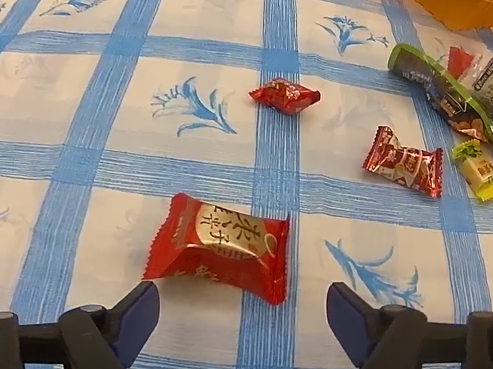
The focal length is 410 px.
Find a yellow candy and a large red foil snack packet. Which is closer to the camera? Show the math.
Yellow candy: pixel (481, 172), depth ~ 25.2 cm
Large red foil snack packet: pixel (219, 247), depth ~ 18.3 cm
Compare the depths: 18.3 < 25.2
Closer to the camera: large red foil snack packet
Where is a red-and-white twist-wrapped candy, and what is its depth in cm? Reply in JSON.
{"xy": [406, 162], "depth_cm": 24.2}
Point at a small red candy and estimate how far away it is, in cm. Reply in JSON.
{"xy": [284, 97], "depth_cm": 25.5}
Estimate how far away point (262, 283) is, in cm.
18.9
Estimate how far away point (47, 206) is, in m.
0.215
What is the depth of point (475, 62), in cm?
27.2
